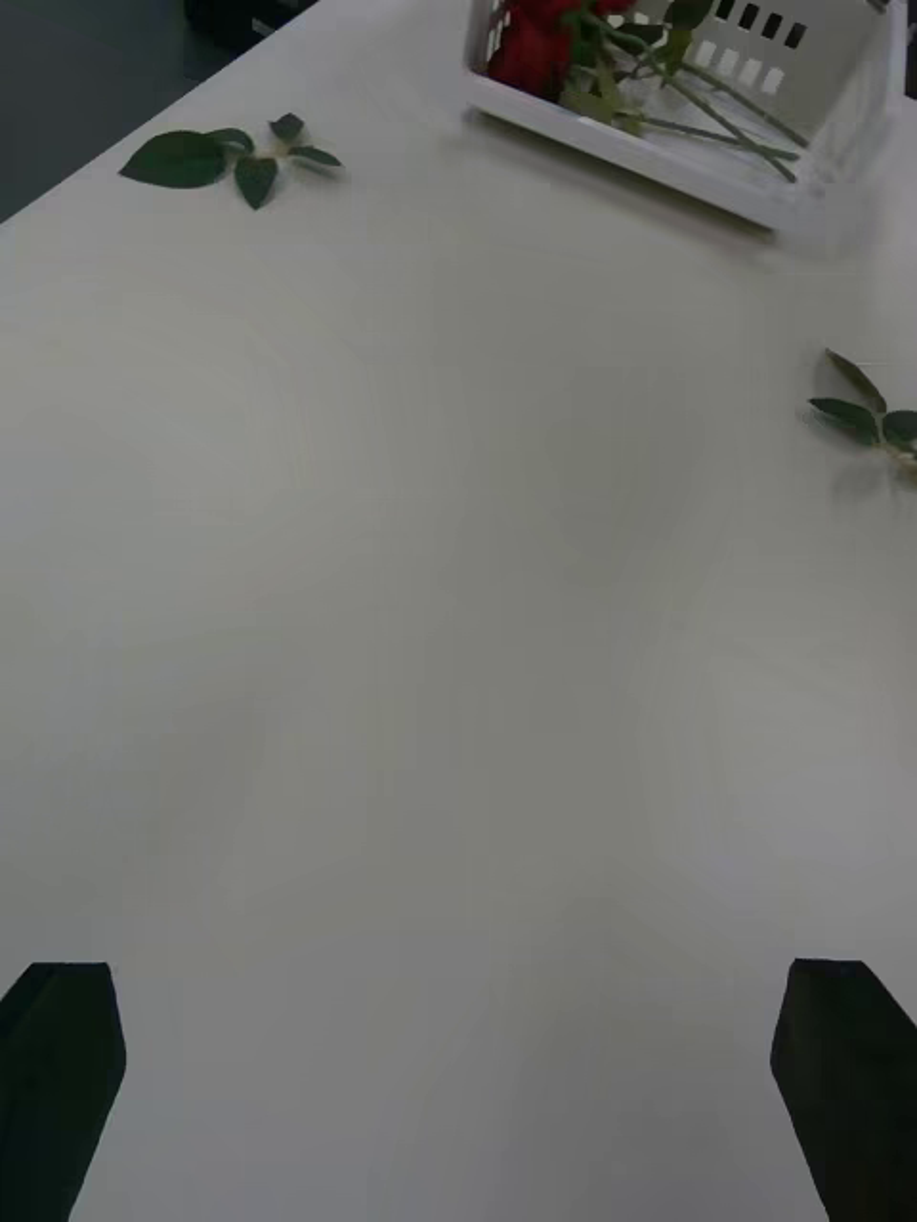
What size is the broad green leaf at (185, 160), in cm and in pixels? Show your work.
Actual size ≈ 6.8 cm
Opposite edges: (128, 160), (224, 160)
Size in pixels = 224 − 128 = 96 px
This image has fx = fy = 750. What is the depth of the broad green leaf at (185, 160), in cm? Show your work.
Depth = focal length × actual size / size in pixels = 750 × 6.8 / 96 = 53.1 cm
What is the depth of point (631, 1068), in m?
0.313
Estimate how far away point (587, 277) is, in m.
0.583
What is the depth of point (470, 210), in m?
0.597
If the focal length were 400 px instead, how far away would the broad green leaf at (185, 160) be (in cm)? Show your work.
Depth = focal length × actual size / size in pixels = 400 × 6.8 / 96 = 28.3 cm
